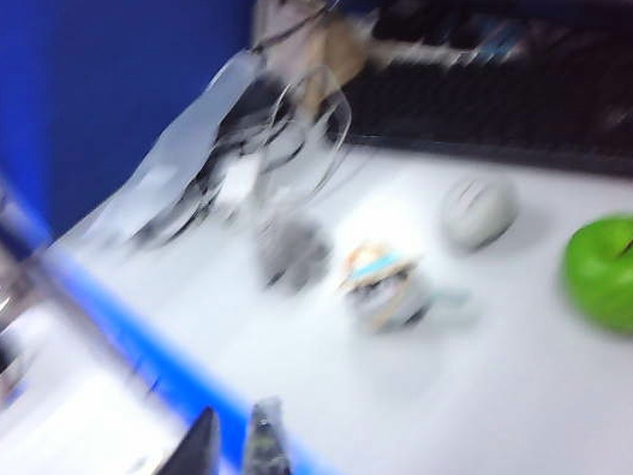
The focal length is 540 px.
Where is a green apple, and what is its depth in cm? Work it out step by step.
Location: (613, 271)
Edges: (609, 214), (609, 331)
Span in the image = 331 − 214 = 117 px
Real span ≈ 8.3 cm
Distance = focal length × real span / span in the image = 540 × 8.3 / 117 = 38.3 cm
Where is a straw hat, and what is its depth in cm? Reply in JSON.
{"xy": [375, 265], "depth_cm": 44.6}
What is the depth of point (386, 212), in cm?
56.9
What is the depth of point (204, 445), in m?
0.084
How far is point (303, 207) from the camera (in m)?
0.617
